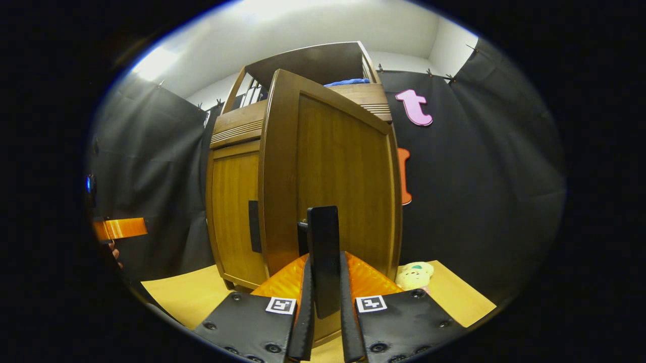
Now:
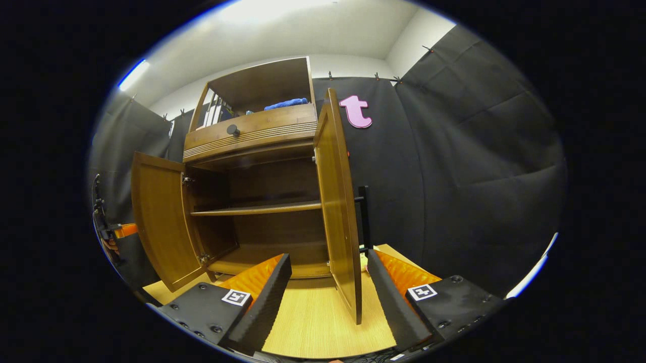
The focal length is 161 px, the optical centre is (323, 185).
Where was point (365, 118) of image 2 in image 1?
[425, 115]
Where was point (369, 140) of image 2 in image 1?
[431, 140]
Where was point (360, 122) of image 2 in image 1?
[420, 119]
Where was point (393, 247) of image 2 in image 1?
[446, 265]
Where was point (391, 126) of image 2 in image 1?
[452, 126]
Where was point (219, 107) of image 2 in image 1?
[258, 90]
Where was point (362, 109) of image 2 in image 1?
[421, 105]
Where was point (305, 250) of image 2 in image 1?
hidden
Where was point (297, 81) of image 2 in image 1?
[349, 68]
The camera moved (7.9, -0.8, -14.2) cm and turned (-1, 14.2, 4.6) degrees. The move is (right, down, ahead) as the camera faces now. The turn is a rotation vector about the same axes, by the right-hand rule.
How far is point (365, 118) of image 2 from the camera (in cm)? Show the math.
Same point in image 1: (425, 115)
Lens distortion: too large to triangulate
Estimated depth ≈ 93.1 cm
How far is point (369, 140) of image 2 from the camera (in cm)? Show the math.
Same point in image 1: (431, 140)
Lens distortion: too large to triangulate
Estimated depth ≈ 92.8 cm
